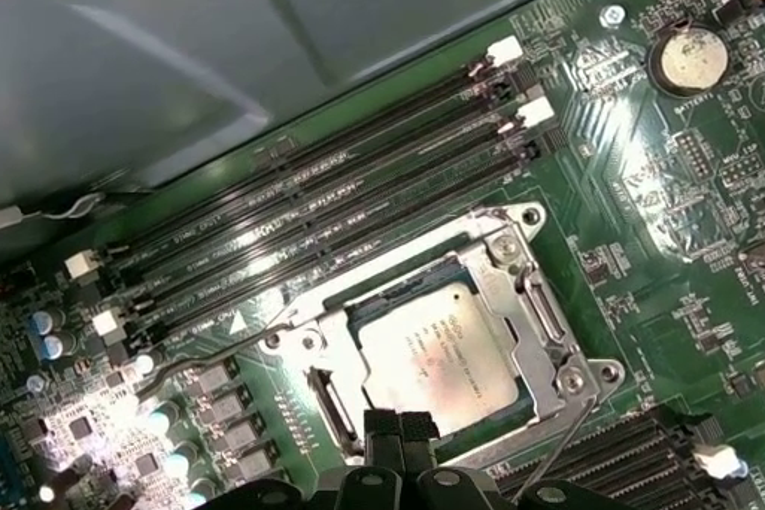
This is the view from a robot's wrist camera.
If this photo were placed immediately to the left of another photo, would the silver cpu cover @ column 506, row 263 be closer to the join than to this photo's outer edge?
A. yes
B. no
A
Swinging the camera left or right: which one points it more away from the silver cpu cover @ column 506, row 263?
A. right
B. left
B
